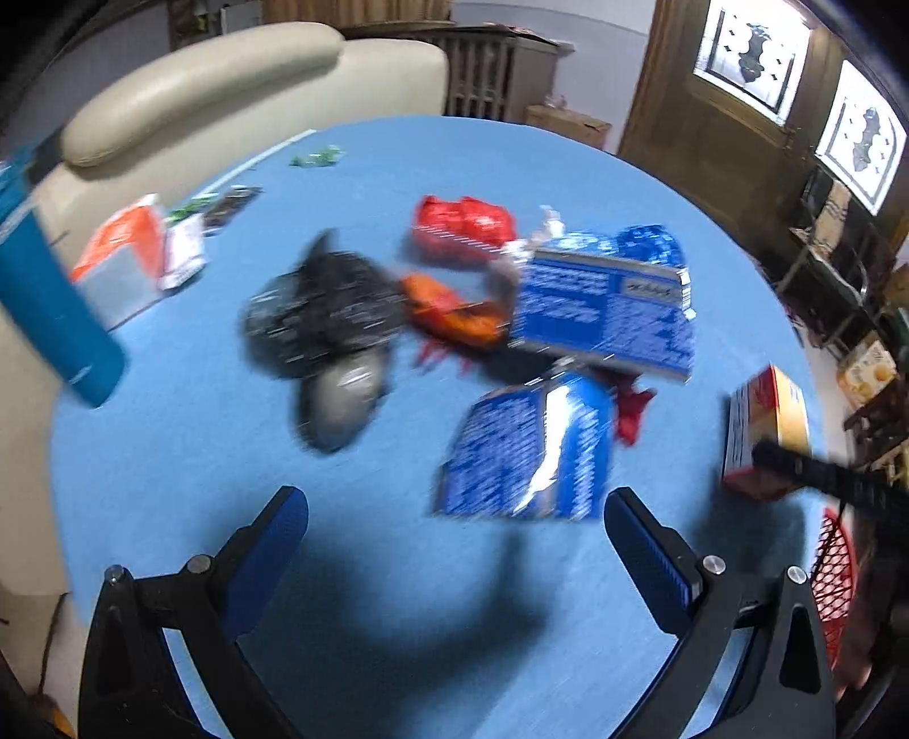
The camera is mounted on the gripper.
<question>The blue wrapper near [532, 450] is how far from the camera, in cm? Just the number.</question>
<answer>16.1</answer>
<question>Could you tell me the width of the blue wrapper near [532, 450], in cm? Just the number.</question>
<answer>8.1</answer>
